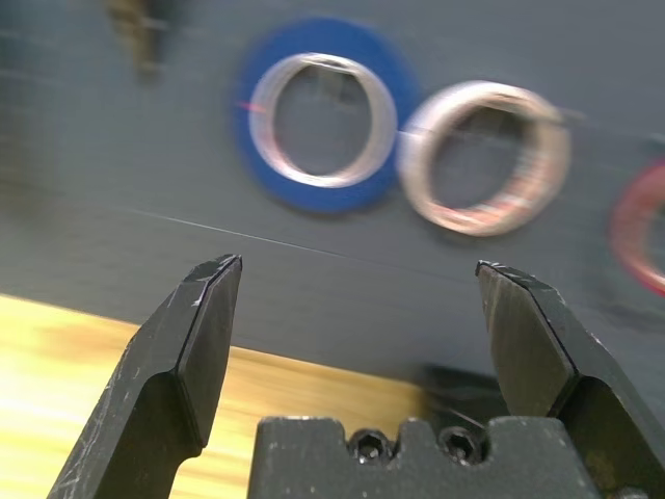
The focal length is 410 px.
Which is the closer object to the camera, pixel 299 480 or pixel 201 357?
pixel 299 480

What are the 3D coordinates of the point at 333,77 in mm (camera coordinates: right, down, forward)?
(3, -78, 193)

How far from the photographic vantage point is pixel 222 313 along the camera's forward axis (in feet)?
0.34

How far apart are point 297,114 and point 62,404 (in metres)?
0.27

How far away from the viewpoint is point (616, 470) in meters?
0.07

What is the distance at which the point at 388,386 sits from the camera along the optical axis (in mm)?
301

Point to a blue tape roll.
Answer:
(311,198)

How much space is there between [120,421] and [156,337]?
0.063 feet

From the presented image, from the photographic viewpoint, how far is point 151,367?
0.07 metres

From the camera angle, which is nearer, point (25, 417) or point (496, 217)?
point (496, 217)

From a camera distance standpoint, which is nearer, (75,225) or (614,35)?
(614,35)

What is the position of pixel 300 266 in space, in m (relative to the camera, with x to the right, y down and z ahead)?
(-0.017, 0.013, 0.257)

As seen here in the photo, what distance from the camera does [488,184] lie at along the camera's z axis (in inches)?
8.30

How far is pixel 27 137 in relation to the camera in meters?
0.24

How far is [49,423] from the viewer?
284 millimetres

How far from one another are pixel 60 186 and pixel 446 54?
23.1 cm

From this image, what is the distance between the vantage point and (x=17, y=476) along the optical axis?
254 millimetres
